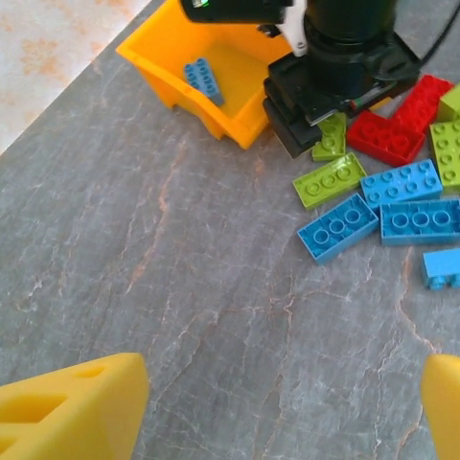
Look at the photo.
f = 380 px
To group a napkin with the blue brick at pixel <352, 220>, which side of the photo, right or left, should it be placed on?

right

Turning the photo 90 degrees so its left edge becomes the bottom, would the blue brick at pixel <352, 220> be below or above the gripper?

above

